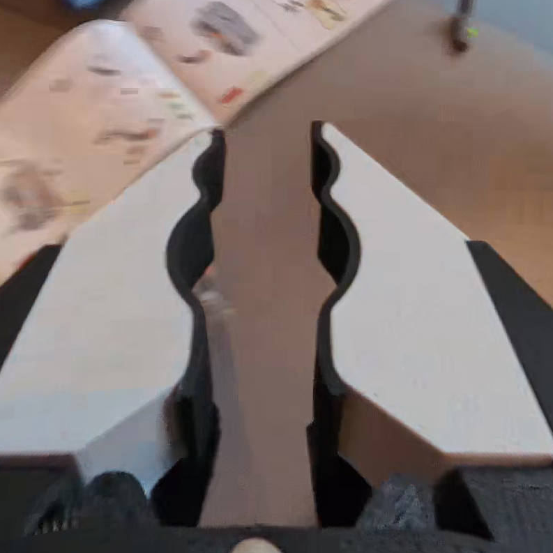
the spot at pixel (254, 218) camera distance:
37 cm
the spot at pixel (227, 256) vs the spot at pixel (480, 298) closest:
the spot at pixel (480, 298)
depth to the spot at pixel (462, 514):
7 cm
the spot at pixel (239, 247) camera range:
36 cm
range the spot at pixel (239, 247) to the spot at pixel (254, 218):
2 cm
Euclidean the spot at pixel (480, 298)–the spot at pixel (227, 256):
28 cm
